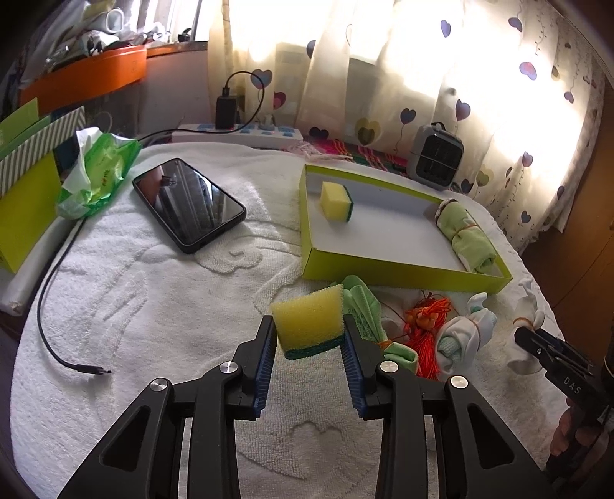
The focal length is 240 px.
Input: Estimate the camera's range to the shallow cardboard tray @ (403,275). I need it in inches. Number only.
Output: 7.7
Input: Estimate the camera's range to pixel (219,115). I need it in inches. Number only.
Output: 14.1
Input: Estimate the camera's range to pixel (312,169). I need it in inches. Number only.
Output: 10.7
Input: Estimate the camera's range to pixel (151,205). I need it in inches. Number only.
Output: 8.2
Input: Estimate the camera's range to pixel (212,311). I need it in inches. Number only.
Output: 6.4
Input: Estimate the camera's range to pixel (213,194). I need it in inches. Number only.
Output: 9.0
